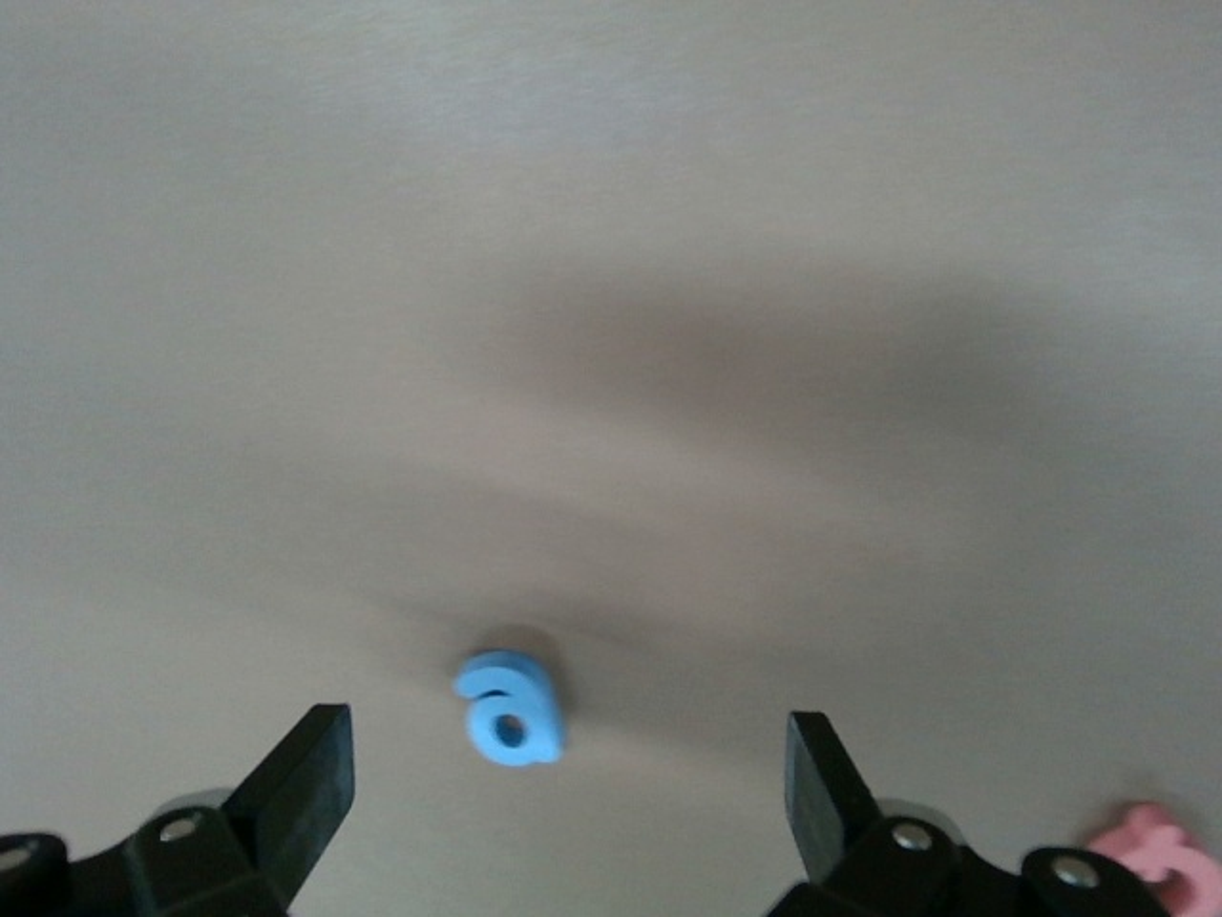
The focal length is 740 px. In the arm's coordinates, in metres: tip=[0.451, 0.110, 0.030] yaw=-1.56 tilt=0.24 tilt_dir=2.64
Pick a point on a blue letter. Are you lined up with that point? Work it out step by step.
Blue letter: pixel (512, 709)
Where the gripper would land: (596, 651)
Gap right in the image: about -0.023 m
Gap up in the image: about -0.016 m
Image right, in the arm's axes = (cos(yaw), sin(yaw)) = (cos(-1.56), sin(-1.56)) = (0.011, -1.000)
Image up, in the arm's axes = (-sin(yaw), cos(yaw)) = (1.000, 0.011)
Move = gap right * image right + gap up * image up = -0.023 * (0.011, -1.000) + (-0.016) * (1.000, 0.011) = (-0.016, 0.023) m
New position = tip + move = (0.451, 0.110) + (-0.016, 0.023) = (0.435, 0.133) m
Length of the move = sqrt((-0.016)^2 + 0.023^2) = 0.028 m
Lined up (within 0.02 m)? 0.028 >= 0.02, so no
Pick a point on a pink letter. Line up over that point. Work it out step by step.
Pink letter: pixel (1154, 849)
Where the gripper would land: (596, 651)
Gap right in the image: about 0.146 m
Gap up in the image: about -0.048 m
Image right, in the arm's axes = (cos(yaw), sin(yaw)) = (cos(-1.56), sin(-1.56)) = (0.011, -1.000)
Image up, in the arm's axes = (-sin(yaw), cos(yaw)) = (1.000, 0.011)
Move = gap right * image right + gap up * image up = 0.146 * (0.011, -1.000) + (-0.048) * (1.000, 0.011) = (-0.046, -0.147) m
New position = tip + move = (0.451, 0.110) + (-0.046, -0.147) = (0.405, -0.037) m
Length of the move = sqrt((-0.046)^2 + (-0.147)^2) = 0.154 m
Lined up before moving (within 0.02 m)? 0.154 >= 0.02, so no
